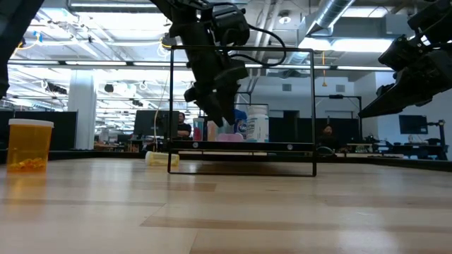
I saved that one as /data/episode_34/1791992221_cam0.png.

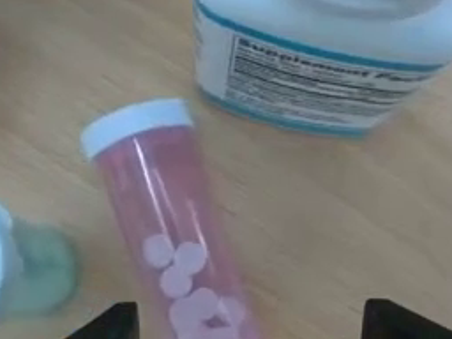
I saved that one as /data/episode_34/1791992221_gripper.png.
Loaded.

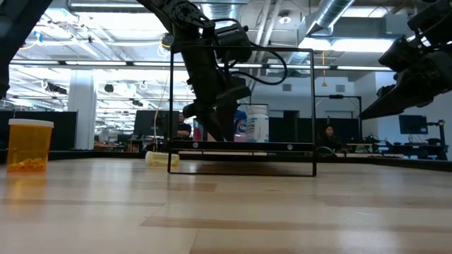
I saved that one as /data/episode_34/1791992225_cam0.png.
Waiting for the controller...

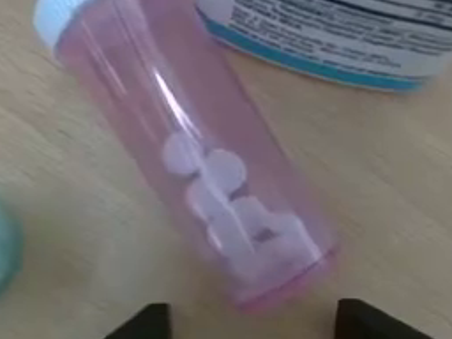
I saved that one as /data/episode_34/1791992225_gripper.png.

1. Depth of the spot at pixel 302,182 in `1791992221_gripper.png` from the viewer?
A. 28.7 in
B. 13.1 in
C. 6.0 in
C.
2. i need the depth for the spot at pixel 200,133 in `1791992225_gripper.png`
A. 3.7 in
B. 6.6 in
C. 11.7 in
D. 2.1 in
A.
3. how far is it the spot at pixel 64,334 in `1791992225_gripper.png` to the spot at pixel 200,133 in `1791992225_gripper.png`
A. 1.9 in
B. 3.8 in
A.
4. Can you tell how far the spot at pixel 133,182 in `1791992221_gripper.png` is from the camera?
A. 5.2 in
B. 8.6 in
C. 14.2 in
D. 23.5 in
A.
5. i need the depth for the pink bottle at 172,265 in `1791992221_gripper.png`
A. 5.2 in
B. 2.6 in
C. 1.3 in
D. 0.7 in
A.
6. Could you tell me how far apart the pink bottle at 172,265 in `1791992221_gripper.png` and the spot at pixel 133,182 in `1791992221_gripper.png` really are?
0.8 in
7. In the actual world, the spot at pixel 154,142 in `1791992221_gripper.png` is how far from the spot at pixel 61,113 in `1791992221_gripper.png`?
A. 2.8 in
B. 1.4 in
B.
